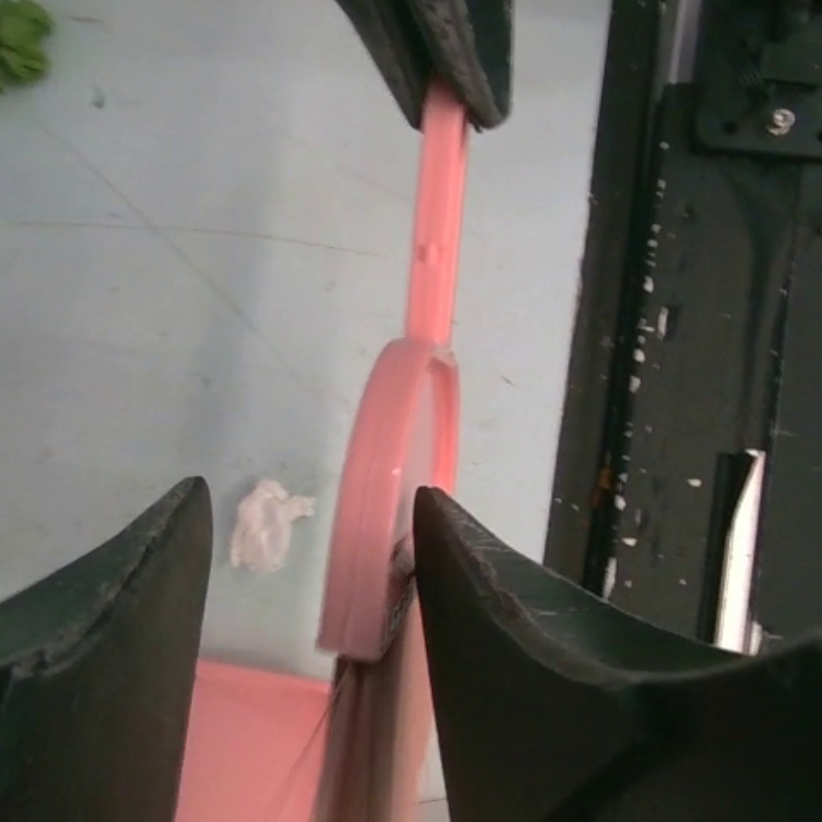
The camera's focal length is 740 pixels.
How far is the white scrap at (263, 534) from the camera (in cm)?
34.9
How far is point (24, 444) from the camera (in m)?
0.368
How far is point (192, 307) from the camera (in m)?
0.365
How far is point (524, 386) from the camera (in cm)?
34.1
